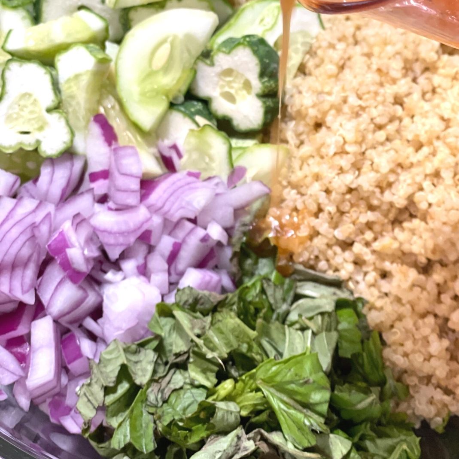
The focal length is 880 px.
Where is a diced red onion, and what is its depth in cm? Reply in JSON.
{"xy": [44, 360], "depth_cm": 21.6}
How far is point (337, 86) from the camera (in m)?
0.250
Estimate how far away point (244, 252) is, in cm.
24.1
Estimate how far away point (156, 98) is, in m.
0.253
